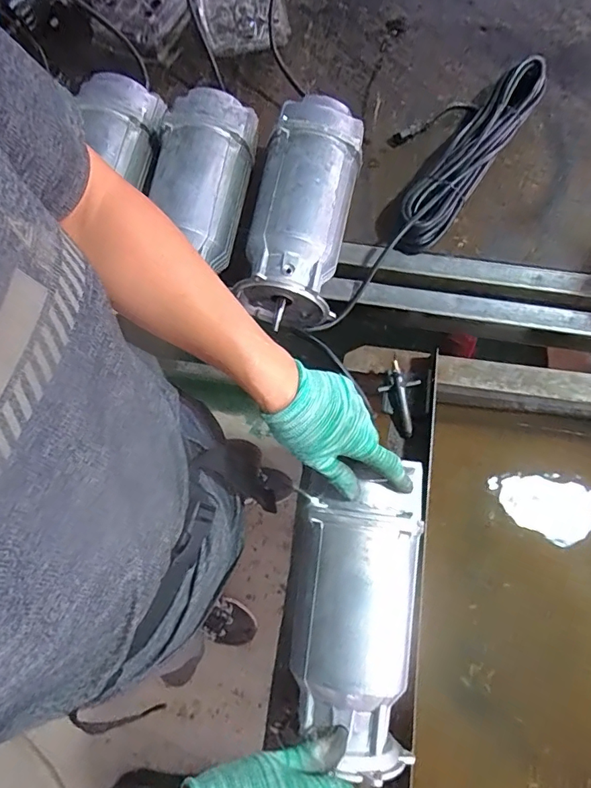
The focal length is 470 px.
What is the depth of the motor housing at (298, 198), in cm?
64.6
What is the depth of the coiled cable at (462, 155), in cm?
70.7
